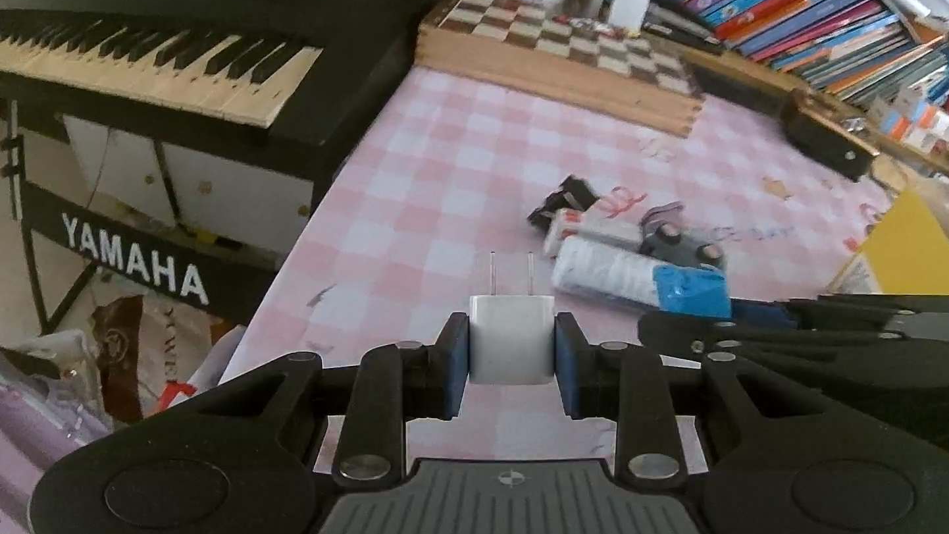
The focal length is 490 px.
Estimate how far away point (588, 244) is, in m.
0.28
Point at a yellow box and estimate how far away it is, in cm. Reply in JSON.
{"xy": [915, 244], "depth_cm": 25.6}
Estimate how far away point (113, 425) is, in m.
0.63
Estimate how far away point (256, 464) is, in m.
0.06
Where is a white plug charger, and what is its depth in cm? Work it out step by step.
Pixel: (511, 340)
Opposite edges: (469, 318), (553, 319)
Size in the image = sqrt((553 - 469)^2 + (319 - 318)^2) = 84 px
Actual size ≈ 2.2 cm
Distance = focal length * actual size / size in the image = 490 * 2.2 / 84 = 12.8 cm
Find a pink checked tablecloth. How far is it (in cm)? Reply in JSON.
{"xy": [461, 178], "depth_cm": 35.2}
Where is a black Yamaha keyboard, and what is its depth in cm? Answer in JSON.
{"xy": [165, 33], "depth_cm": 40.0}
